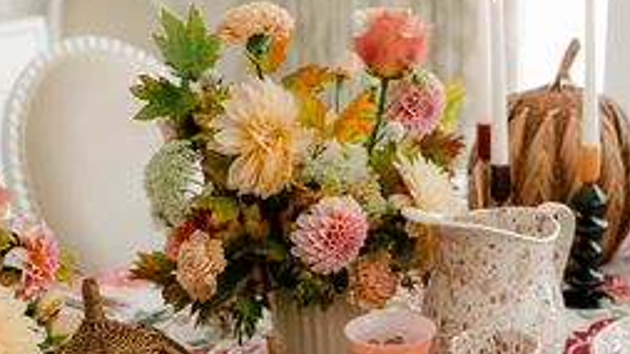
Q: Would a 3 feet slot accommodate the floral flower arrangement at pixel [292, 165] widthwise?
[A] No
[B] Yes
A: B
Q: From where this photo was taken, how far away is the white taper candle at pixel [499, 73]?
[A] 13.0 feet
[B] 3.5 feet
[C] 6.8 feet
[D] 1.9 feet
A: C
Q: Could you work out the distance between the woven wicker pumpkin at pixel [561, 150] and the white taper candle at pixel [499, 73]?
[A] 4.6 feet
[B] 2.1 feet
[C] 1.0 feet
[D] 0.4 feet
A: C
